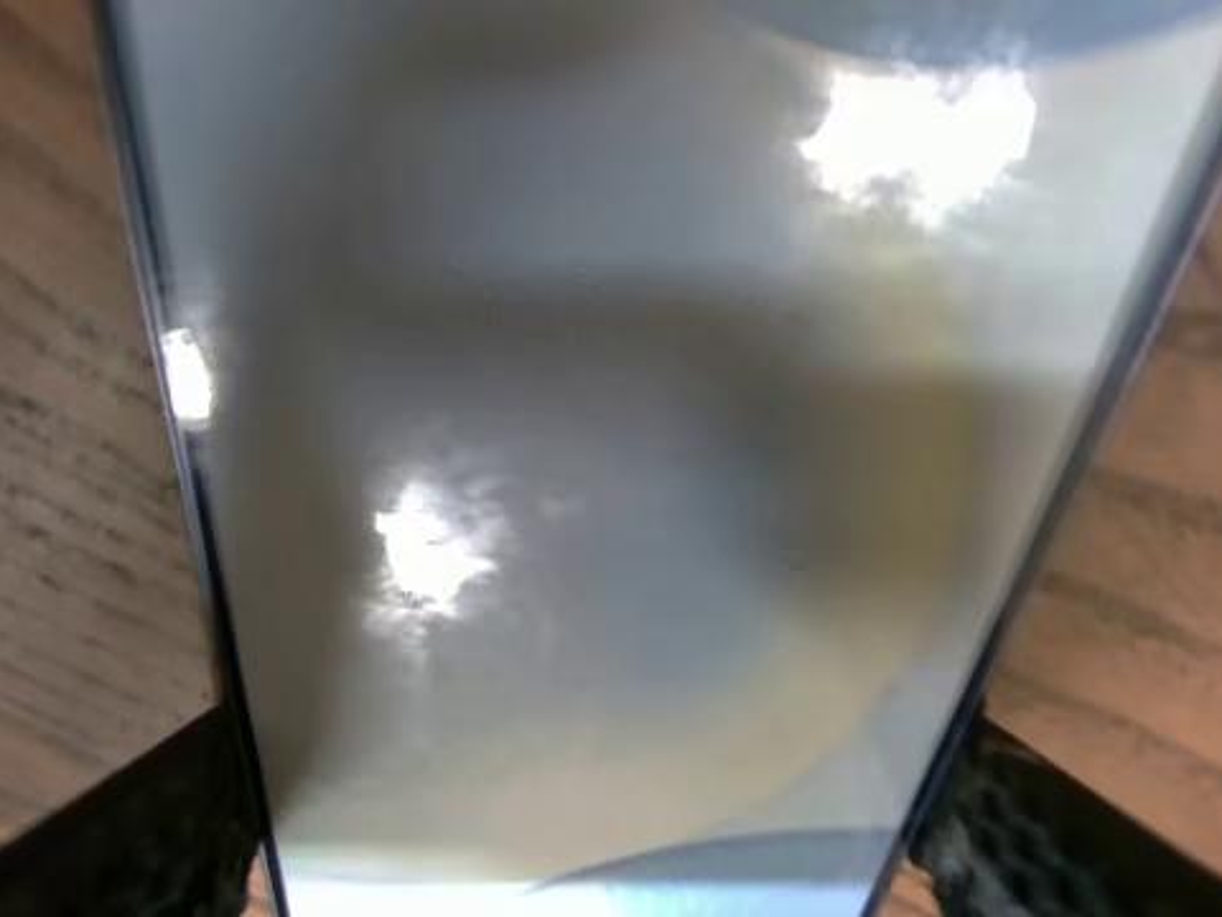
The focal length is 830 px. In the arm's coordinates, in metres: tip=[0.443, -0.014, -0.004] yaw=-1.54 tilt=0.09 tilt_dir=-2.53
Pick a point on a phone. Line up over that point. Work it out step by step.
Phone: pixel (653, 291)
Where the gripper would land: (599, 737)
Gap right in the picture ≈ 0.005 m
Gap up in the picture ≈ 0.054 m
Picture right, in the arm's axes = (cos(yaw), sin(yaw)) = (cos(-1.54), sin(-1.54)) = (0.031, -1.000)
Picture up, in the arm's axes = (-sin(yaw), cos(yaw)) = (1.000, 0.031)
Move = gap right × picture right + gap up × picture up = 0.005 × (0.031, -1.000) + 0.054 × (1.000, 0.031) = (0.054, -0.003) m
Target = tip + move = (0.443, -0.014) + (0.054, -0.003) = (0.497, -0.017) m
Distance to move = √(0.054² + (-0.003)²) = 0.054 m
Lined up before moving (within 0.02 m)? 0.054 ≥ 0.02, so no
